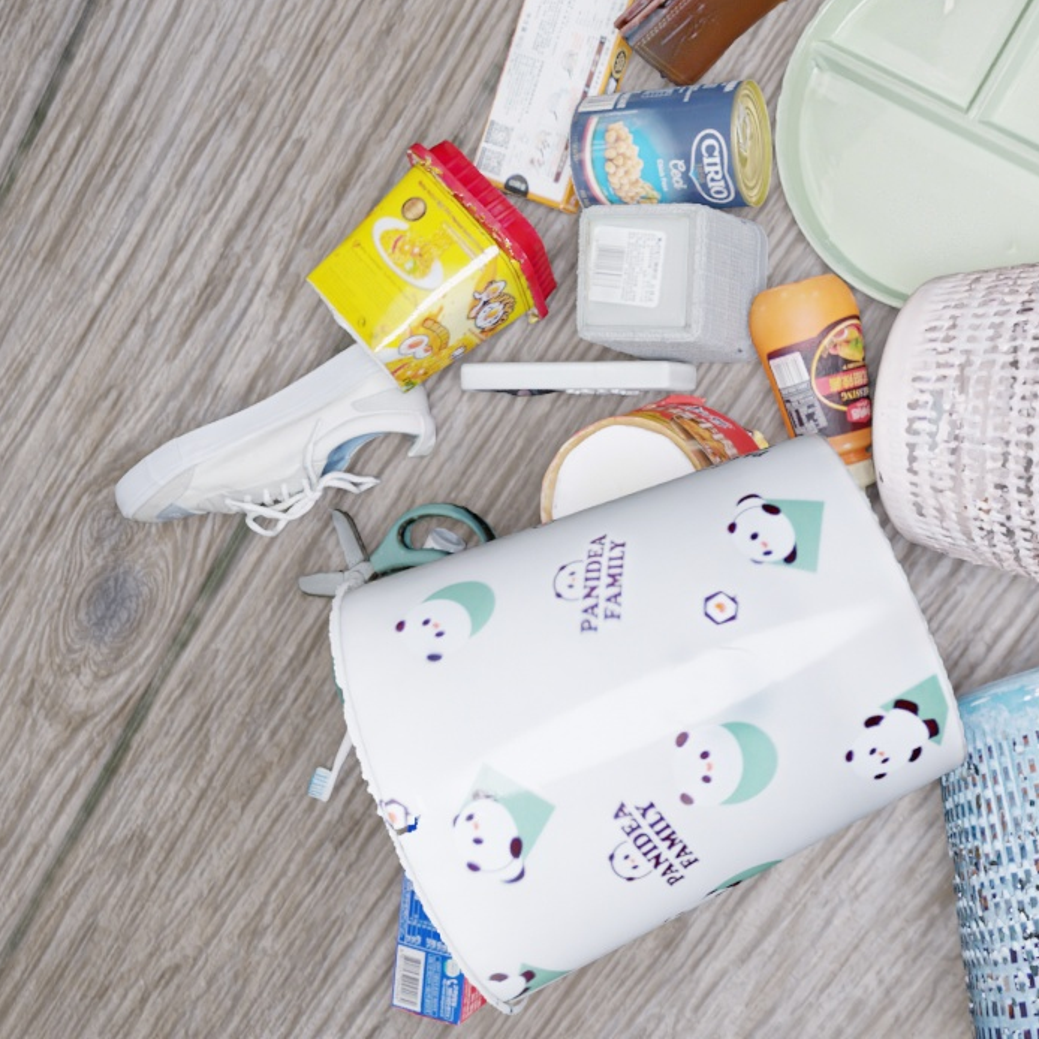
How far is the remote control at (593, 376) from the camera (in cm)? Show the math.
Opposite edges: (460, 377), (697, 377)
Real size parallel to the image plane ≈ 15.3 cm
Size in pixels = 697 − 460 = 237 px
Focal length ≈ 1370 px
Depth = focal length × real size / size in pixels = 1370 × 15.3 / 237 = 88.4 cm
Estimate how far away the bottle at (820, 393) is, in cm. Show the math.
Opposite edges: (807, 279), (861, 488)
Real size parallel to the image plane ≈ 13.1 cm
Size in pixels = √((861 − 807)² + (488 − 279)²) = 216 px
Depth = focal length × real size / size in pixels = 1370 × 13.1 / 216 = 83.1 cm
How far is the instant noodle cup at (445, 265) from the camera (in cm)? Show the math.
Opposite edges: (407, 170), (546, 315)
Real size parallel to the image plane ≈ 12.8 cm
Size in pixels = √((546 − 407)² + (315 − 170)²) = 201 px
Depth = focal length × real size / size in pixels = 1370 × 12.8 / 201 = 87.2 cm
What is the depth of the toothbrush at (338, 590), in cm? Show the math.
Opposite edges: (453, 531), (308, 797)
Real size parallel to the image plane ≈ 21.2 cm
Size in pixels = √((453 − 308)² + (797 − 531)²) = 303 px
Depth = focal length × real size / size in pixels = 1370 × 21.2 / 303 = 95.9 cm
